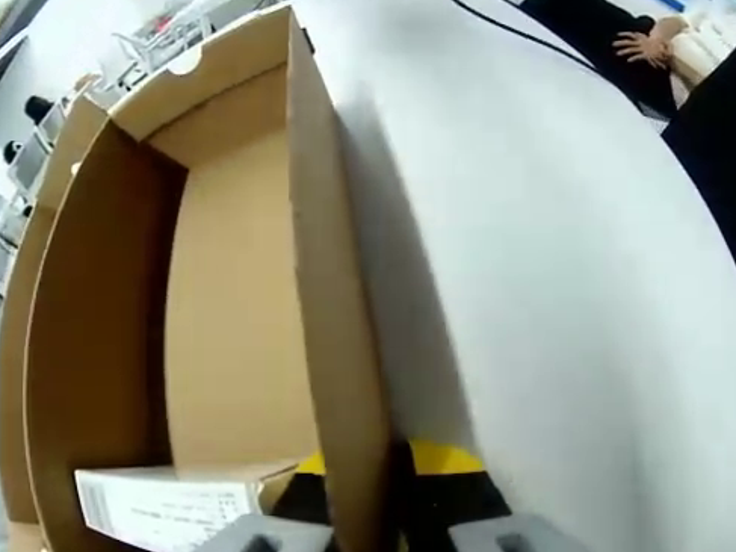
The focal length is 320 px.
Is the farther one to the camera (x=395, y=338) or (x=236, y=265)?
(x=236, y=265)

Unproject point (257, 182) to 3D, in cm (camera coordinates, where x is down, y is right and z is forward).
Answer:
(-6.0, -6.9, 18.6)

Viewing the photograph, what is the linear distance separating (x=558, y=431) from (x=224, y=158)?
26.0cm

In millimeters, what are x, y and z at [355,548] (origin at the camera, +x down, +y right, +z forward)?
(62, -4, 54)

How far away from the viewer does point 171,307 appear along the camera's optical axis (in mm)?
172

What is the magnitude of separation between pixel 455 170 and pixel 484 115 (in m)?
0.057

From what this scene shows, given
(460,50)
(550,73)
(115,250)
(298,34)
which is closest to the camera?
(298,34)

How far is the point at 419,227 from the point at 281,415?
0.114 m

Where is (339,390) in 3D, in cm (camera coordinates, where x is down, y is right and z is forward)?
(3.0, -0.8, 8.1)

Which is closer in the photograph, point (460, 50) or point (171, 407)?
point (171, 407)

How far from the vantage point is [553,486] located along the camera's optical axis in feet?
0.316

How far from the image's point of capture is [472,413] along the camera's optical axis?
0.119 meters

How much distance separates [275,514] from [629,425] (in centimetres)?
14.8

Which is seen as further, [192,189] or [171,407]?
[192,189]

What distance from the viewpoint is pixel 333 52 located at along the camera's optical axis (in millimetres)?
267

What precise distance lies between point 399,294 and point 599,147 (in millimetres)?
168

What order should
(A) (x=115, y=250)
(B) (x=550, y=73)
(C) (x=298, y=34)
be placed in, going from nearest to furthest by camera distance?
1. (C) (x=298, y=34)
2. (A) (x=115, y=250)
3. (B) (x=550, y=73)

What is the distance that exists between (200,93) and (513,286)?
0.721 feet

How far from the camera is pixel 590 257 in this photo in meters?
0.133

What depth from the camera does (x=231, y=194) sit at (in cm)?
18.9

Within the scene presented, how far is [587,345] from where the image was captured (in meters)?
0.117

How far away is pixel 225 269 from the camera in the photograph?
0.169 m

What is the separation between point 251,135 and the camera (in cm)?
20.3
